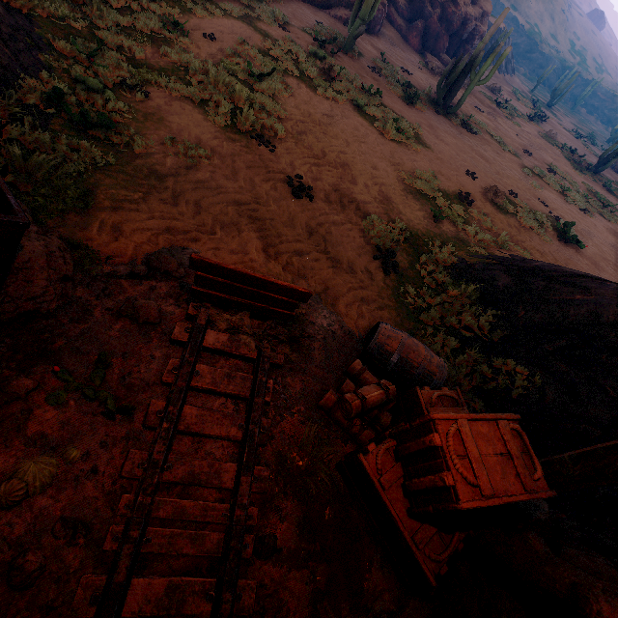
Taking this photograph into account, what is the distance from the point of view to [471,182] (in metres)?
11.0

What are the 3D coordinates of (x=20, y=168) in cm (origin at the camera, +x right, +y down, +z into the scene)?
(-347, -169, 372)

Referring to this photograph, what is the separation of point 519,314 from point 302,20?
16088 millimetres

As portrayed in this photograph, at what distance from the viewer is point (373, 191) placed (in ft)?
24.9

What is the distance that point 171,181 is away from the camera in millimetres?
5039

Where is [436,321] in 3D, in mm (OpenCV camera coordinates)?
(2229, 210, 5383)

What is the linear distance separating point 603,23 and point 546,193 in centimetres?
10345

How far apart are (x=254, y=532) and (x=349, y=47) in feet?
57.5

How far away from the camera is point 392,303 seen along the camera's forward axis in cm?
535

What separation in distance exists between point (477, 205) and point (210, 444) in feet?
34.5

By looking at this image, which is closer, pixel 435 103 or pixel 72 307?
pixel 72 307

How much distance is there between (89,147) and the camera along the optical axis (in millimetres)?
4488

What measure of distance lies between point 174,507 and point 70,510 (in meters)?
0.68

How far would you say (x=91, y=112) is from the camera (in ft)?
17.1

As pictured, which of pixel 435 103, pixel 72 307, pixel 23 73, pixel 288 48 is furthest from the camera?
pixel 435 103

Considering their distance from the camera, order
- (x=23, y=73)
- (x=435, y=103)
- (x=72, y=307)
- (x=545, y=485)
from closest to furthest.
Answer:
(x=545, y=485) → (x=72, y=307) → (x=23, y=73) → (x=435, y=103)

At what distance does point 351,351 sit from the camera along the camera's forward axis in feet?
13.7

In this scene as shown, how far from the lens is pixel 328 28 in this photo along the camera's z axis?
1480 cm

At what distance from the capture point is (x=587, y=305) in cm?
491

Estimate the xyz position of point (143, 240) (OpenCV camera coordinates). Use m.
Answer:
(-2.15, -0.88, 4.01)

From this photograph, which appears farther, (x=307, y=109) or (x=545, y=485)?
(x=307, y=109)

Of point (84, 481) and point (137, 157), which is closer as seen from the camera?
point (84, 481)

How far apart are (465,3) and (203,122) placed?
84.6 ft
